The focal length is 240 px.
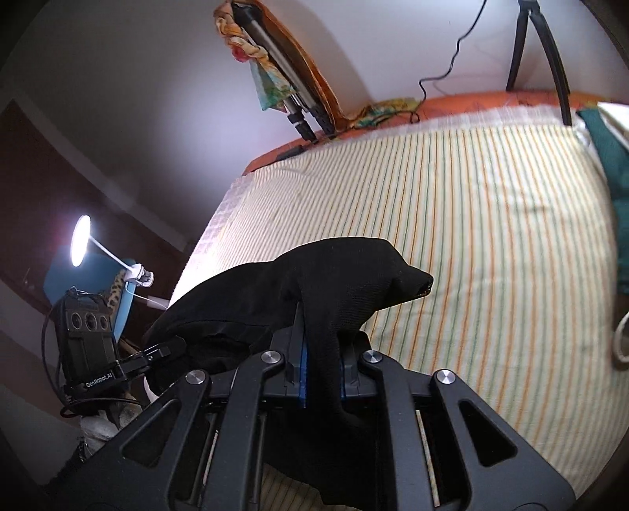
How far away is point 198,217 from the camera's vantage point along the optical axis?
117.8 cm

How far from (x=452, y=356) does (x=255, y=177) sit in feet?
1.575

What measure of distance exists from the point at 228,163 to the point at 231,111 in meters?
0.222

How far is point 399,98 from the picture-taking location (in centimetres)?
34.0

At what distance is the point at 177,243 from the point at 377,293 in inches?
67.79

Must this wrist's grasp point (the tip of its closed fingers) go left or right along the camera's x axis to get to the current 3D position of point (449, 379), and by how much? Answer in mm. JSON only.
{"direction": "right", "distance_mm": 44}

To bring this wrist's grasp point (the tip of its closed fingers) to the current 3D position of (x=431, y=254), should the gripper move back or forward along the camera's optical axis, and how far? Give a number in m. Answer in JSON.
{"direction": "forward", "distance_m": 0.060}

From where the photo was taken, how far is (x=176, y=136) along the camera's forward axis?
0.629 metres

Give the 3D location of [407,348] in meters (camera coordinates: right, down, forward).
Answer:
(0.070, 0.072, 0.160)

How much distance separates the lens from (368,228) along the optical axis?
0.806 ft

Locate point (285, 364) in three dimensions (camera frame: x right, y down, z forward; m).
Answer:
(-0.010, 0.040, 0.077)

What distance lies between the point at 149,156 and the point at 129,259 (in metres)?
0.439

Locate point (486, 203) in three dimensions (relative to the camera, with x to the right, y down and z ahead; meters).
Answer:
(0.159, -0.044, 0.177)

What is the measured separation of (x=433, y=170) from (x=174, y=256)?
65.27 inches

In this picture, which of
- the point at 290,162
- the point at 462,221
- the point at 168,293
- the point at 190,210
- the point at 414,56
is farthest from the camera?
the point at 168,293

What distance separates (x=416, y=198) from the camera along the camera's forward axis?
0.230 metres

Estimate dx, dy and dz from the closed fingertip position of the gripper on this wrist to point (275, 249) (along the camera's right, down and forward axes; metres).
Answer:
(-0.051, -0.039, 0.186)

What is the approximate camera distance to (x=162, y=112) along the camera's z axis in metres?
0.534

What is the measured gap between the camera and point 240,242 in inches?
14.93

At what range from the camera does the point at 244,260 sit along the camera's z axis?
34.7cm

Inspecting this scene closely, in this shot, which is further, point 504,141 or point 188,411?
point 504,141

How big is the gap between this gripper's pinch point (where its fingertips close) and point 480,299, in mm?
123

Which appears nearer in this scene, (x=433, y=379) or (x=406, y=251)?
(x=433, y=379)

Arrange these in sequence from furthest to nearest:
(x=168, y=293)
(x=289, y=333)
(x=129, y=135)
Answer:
(x=168, y=293), (x=129, y=135), (x=289, y=333)

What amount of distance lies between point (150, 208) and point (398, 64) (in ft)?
5.245

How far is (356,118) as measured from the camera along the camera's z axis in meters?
0.382

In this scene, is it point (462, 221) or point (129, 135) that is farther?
point (129, 135)
